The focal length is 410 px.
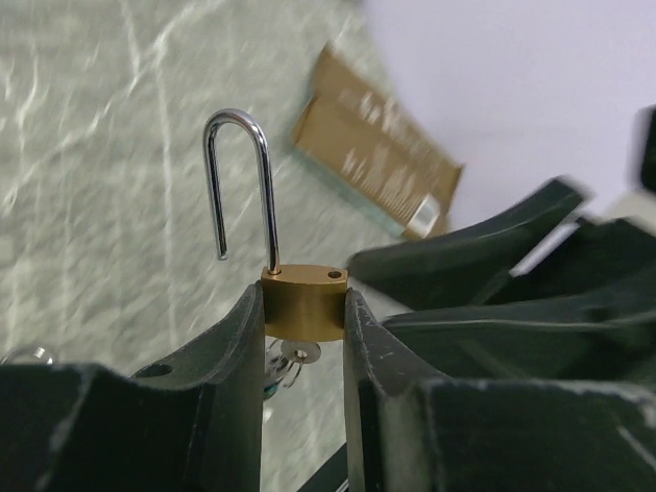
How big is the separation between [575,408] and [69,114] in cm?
38.7

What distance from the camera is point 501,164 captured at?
62.1 cm

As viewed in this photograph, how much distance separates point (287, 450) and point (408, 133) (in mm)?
439

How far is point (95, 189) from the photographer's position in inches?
12.59

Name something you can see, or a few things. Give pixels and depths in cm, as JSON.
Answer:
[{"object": "brass padlock", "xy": [302, 297], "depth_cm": 13.8}]

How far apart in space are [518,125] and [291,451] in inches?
20.66

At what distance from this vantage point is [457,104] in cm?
63.6

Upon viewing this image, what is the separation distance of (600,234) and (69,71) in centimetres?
39.2

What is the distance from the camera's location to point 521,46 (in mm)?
557

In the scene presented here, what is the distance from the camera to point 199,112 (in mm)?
404

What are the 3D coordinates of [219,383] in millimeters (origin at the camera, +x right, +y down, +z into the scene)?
(-18, 22, 66)

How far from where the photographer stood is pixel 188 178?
37.5cm

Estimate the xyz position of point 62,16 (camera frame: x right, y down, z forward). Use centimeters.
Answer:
(-22.4, -19.3, 34.1)

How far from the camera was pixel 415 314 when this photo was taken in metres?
0.148

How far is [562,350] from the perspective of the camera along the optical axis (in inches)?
5.82

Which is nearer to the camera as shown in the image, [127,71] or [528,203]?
[528,203]

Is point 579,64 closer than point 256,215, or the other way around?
point 256,215
